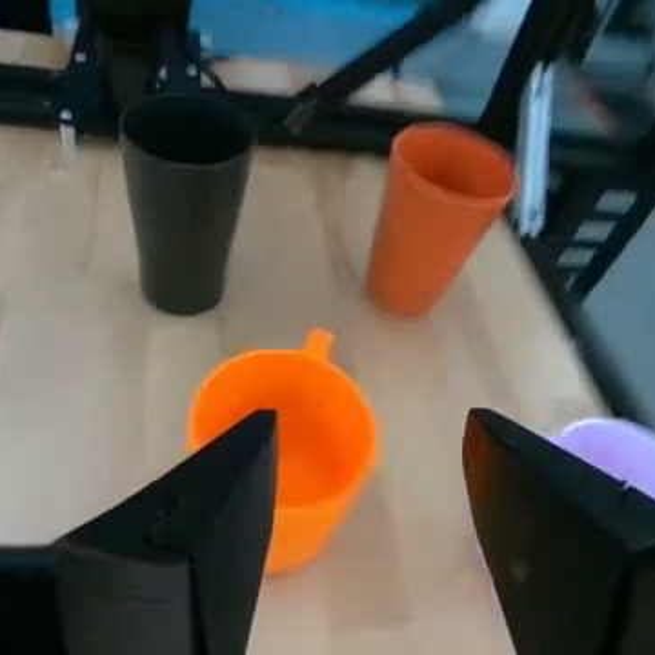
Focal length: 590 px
Input: Determine the 3D coordinates of the cup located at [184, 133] in the camera frame, defined as x right, y down, z forward, and express them in cm.
Output: (-8.9, -13.0, 37.9)
Input: What translation vector, in cm, points from the camera to the orange mug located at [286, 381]? Axes: x right, y down, z forward.
Output: (-1.9, 2.5, 31.5)
